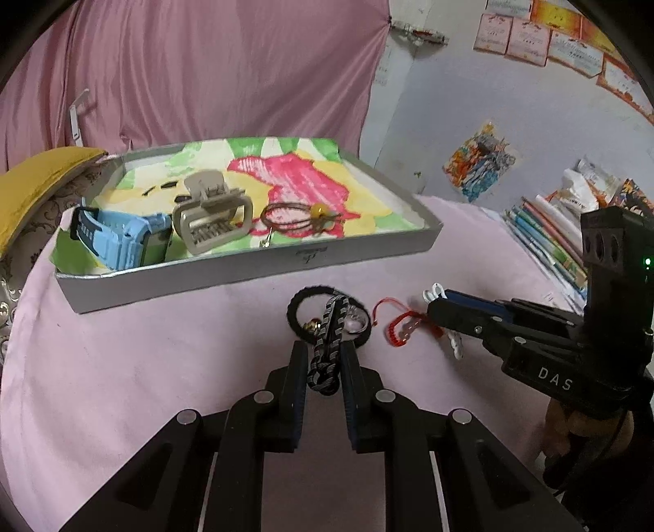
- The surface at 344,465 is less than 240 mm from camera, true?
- Yes.
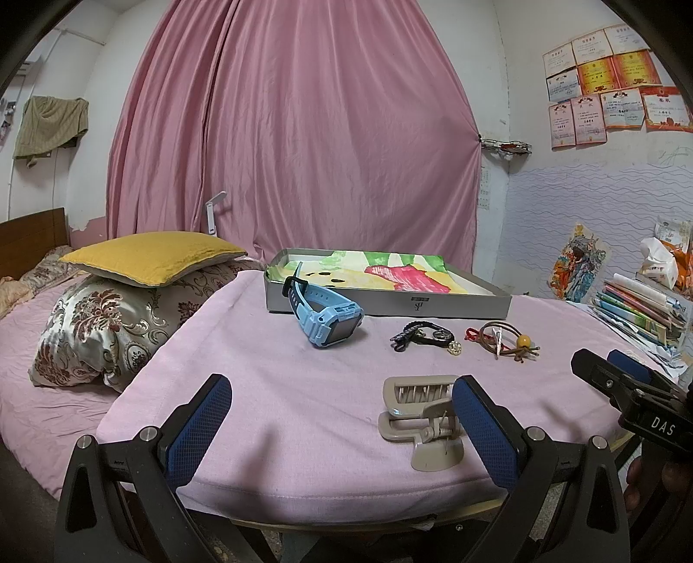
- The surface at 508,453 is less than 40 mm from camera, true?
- No.
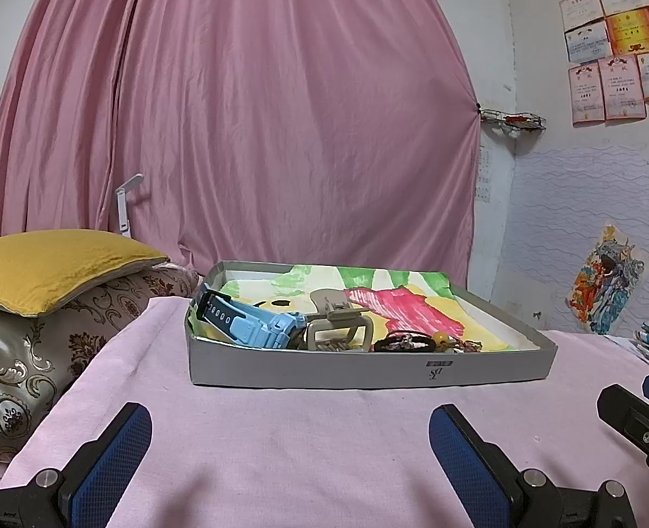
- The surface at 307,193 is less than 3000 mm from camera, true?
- Yes.
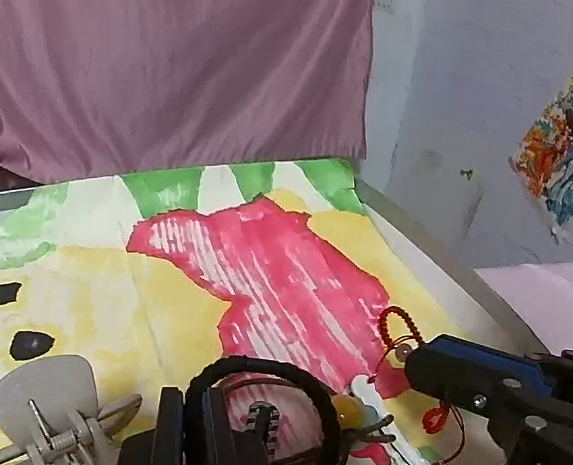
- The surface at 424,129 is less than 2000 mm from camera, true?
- Yes.
